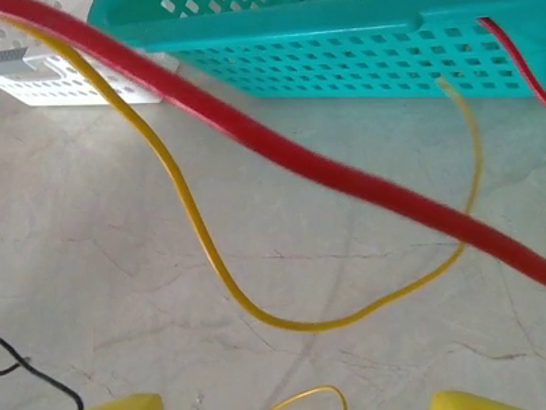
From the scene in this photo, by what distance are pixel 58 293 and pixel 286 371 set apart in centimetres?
20.2

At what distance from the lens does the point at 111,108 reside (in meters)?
0.44

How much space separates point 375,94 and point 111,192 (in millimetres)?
211

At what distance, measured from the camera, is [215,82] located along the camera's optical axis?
0.38m

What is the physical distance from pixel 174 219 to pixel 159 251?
0.02 meters

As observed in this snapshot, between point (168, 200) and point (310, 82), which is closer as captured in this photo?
point (310, 82)

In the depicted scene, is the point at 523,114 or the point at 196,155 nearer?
the point at 523,114

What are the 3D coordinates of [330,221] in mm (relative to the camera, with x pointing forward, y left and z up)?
(281, -31, -9)

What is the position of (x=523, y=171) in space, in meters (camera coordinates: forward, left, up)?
(0.237, -0.115, 0.015)

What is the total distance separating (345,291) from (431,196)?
0.207 ft

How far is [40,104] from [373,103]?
34.4cm

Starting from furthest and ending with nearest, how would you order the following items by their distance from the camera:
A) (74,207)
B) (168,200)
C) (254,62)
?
(74,207) > (168,200) > (254,62)

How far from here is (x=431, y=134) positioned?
271 millimetres

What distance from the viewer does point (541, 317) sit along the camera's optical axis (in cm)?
20.8

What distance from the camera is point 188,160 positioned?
1.190ft

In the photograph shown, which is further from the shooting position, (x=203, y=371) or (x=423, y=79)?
(x=203, y=371)

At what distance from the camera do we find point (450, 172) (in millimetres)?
256

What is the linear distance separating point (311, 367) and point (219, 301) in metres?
0.07

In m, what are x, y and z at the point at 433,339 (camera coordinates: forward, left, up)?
(0.227, -0.070, -0.059)

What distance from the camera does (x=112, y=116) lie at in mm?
436

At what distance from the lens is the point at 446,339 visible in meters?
0.22

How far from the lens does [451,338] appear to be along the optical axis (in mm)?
223

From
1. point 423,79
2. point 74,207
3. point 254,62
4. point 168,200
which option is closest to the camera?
point 423,79
